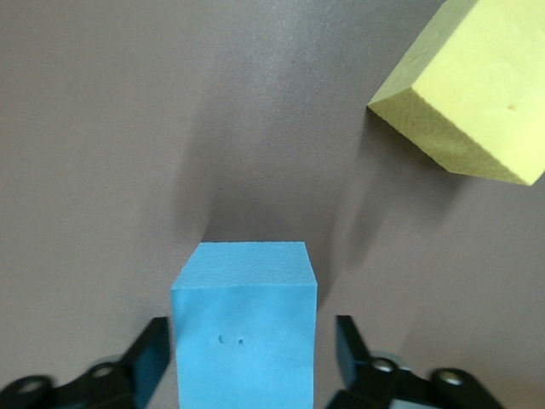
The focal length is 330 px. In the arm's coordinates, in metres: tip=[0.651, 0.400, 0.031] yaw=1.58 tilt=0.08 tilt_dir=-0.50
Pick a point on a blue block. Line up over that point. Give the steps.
Blue block: pixel (243, 333)
Where the gripper would land: (252, 325)
Gap right in the image: about -0.001 m
Gap up in the image: about 0.013 m (measured in the arm's xy plane; from this camera angle, the point appears below the landing spot)
Image right, in the arm's axes = (cos(yaw), sin(yaw)) = (cos(1.58), sin(1.58)) = (-0.009, 1.000)
Image up, in the arm's axes = (-sin(yaw), cos(yaw)) = (-1.000, -0.009)
Move = gap right * image right + gap up * image up = -0.001 * (-0.009, 1.000) + 0.013 * (-1.000, -0.009) = (-0.013, -0.001) m
Target = tip + move = (0.651, 0.400) + (-0.013, -0.001) = (0.638, 0.399) m
Length of the move = sqrt((-0.013)^2 + (-0.001)^2) = 0.013 m
Lined up before the move (within 0.02 m)? 0.013 < 0.02, so yes
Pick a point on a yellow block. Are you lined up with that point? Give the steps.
Yellow block: pixel (468, 95)
Where the gripper would land: (252, 325)
Gap right in the image: about 0.083 m
Gap up in the image: about 0.105 m
Image right, in the arm's axes = (cos(yaw), sin(yaw)) = (cos(1.58), sin(1.58)) = (-0.009, 1.000)
Image up, in the arm's axes = (-sin(yaw), cos(yaw)) = (-1.000, -0.009)
Move = gap right * image right + gap up * image up = 0.083 * (-0.009, 1.000) + 0.105 * (-1.000, -0.009) = (-0.106, 0.082) m
Target = tip + move = (0.651, 0.400) + (-0.106, 0.082) = (0.545, 0.482) m
Length of the move = sqrt((-0.106)^2 + 0.082^2) = 0.134 m
Lined up (within 0.02 m)? 0.134 >= 0.02, so no
